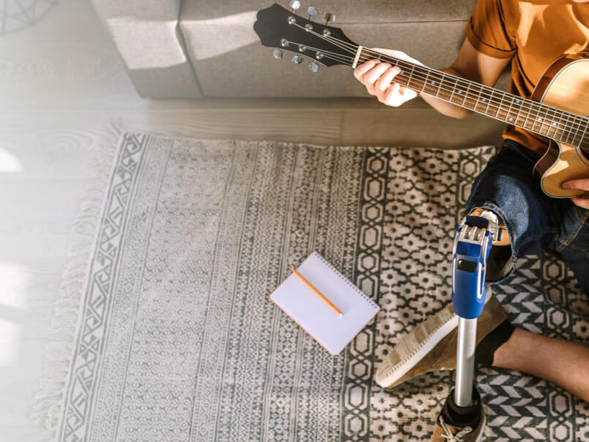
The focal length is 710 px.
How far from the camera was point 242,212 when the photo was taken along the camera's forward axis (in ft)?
6.44

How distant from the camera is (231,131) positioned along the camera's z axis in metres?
2.09

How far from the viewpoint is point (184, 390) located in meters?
1.82

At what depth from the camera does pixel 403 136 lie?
201cm

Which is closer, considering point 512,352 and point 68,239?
point 512,352

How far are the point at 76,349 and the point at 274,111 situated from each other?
82 cm

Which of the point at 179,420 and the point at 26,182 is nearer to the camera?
the point at 179,420

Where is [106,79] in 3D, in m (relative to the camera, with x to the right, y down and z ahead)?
(-0.56, -0.43, 2.21)

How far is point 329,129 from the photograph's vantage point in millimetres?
2052

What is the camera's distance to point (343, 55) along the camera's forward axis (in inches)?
54.8

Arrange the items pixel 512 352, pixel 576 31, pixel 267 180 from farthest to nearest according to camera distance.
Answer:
1. pixel 267 180
2. pixel 512 352
3. pixel 576 31

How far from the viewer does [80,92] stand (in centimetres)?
220

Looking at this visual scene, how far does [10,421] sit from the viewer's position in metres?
1.90

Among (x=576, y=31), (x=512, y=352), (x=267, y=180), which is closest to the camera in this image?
(x=576, y=31)

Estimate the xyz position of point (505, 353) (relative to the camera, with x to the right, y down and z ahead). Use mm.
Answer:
(498, 313, 1658)

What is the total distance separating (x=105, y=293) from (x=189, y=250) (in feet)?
0.76

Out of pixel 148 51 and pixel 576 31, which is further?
pixel 148 51

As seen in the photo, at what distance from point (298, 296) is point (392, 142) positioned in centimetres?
52

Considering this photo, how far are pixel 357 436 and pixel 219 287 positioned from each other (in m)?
0.51

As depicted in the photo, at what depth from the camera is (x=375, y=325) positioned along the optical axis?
1.81 meters

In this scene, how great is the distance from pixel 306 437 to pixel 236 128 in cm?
88

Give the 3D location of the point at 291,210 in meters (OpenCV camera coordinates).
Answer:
(-0.01, -0.03, 1.95)

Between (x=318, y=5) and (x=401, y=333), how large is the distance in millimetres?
836
